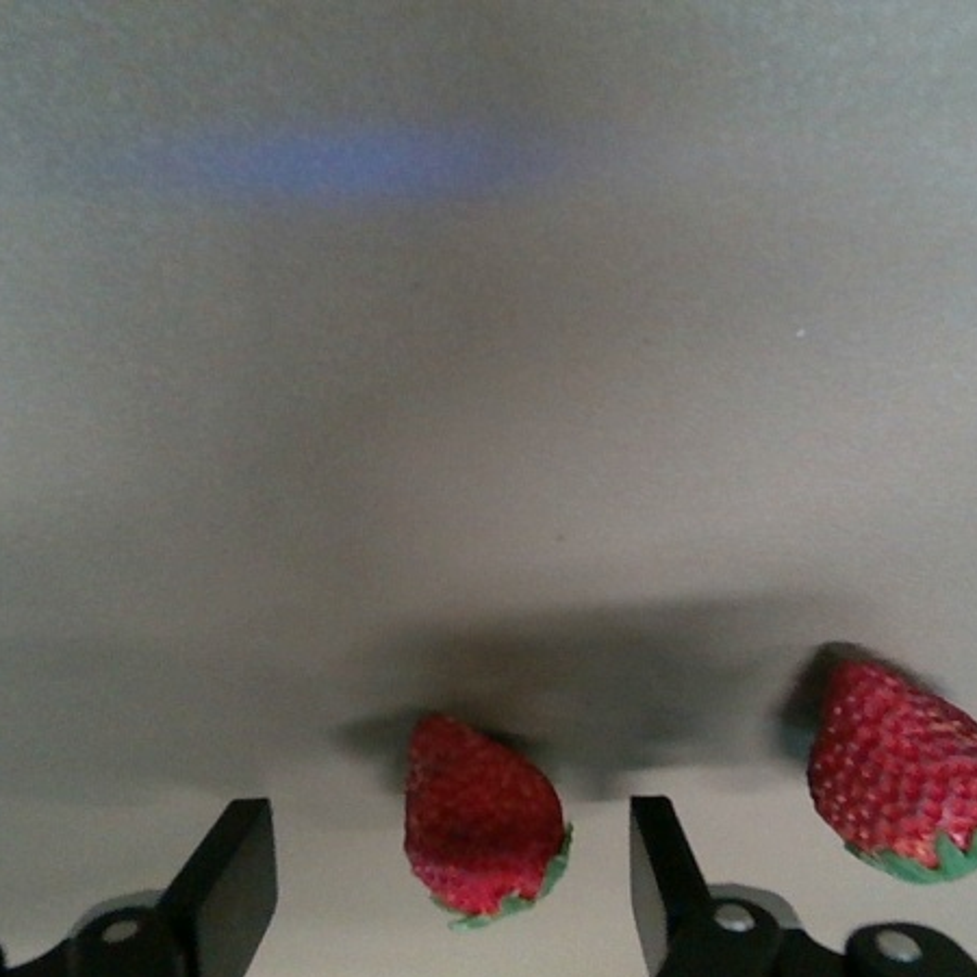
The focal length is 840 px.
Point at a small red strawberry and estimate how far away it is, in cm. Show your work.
Location: (904, 771)
Edges: (855, 854), (947, 705)
Size in pixels = √((947 − 855)² + (854 − 705)²) = 175 px
True size ≈ 3.0 cm
Distance = focal length × true size / size in pixels = 840 × 3.0 / 175 = 14.4 cm
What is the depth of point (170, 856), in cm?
18.6
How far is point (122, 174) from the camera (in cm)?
10.7
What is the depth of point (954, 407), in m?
0.122
